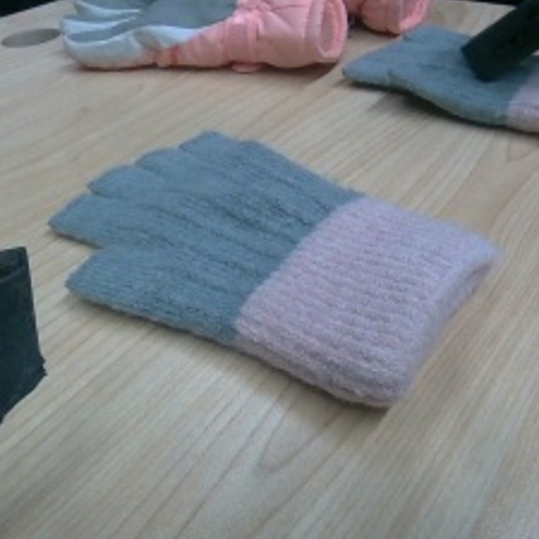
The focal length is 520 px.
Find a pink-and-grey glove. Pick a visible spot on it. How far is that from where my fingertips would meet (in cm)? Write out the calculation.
Where the fingertips would meet: at (286, 286), depth ≈ 11.4 cm
Pink-and-grey glove: at (183, 25), depth ≈ 33.6 cm
Ahead = object depth - fingertip depth = 33.6 - 11.4 = 22.2 cm
Right of the fingertips ≈ -4.8 cm
Down from the fingertips ≈ -15.4 cm
Straight-line distance = sqrt(ahead^2 + right^2 + down^2) = sqrt(22.2^2 + (-4.8)^2 + (-15.4)^2) = 27.4 cm
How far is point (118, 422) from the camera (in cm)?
14.7
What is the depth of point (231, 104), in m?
0.307
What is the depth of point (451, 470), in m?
0.130
